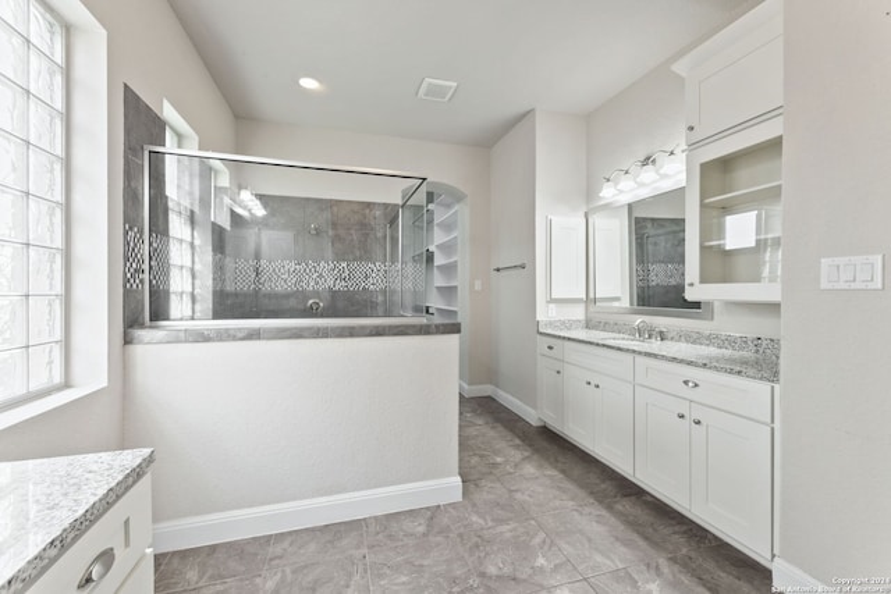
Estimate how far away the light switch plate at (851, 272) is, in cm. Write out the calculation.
Edges: (819, 272), (883, 272)
Real span ≈ 21.7 cm
Span in the image = 883 - 819 = 64 px
Focal length ≈ 370 px
Distance from the camera = focal length * real span / span in the image = 370 * 21.7 / 64 = 125.5 cm
